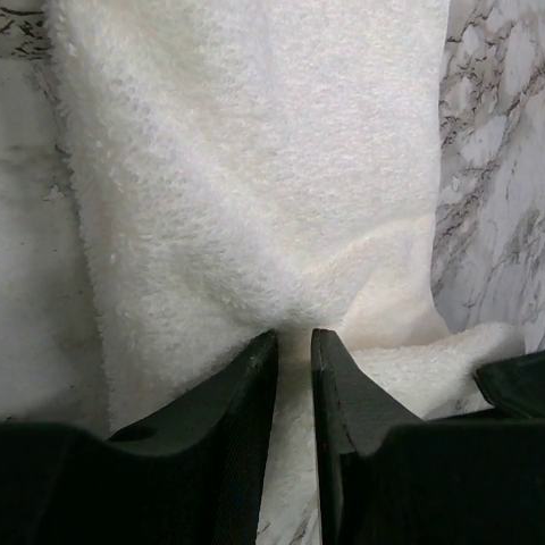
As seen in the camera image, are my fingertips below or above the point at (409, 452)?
Above.
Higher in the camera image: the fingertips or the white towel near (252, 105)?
The white towel near (252, 105).
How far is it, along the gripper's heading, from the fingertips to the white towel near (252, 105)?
About 0.029m.
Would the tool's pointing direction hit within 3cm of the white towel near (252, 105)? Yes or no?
No.
